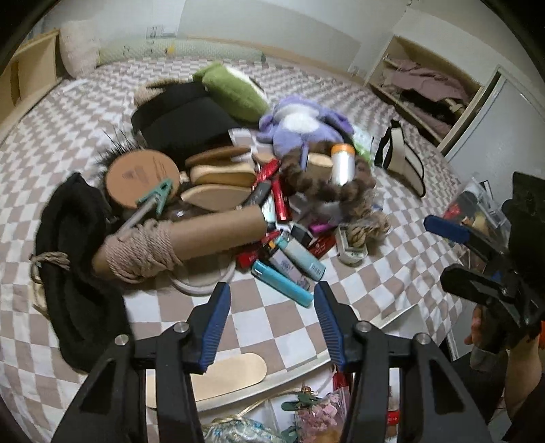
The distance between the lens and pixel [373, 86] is 47.4 in.
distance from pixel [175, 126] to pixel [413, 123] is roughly 58.8 in
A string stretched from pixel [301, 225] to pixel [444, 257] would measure 15.9 in.
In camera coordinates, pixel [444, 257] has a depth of 15.3 in.
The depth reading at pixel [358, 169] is 12.2 in.
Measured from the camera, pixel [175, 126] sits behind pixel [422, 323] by 2.4 in.
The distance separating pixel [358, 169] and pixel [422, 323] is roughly 10.2 in.
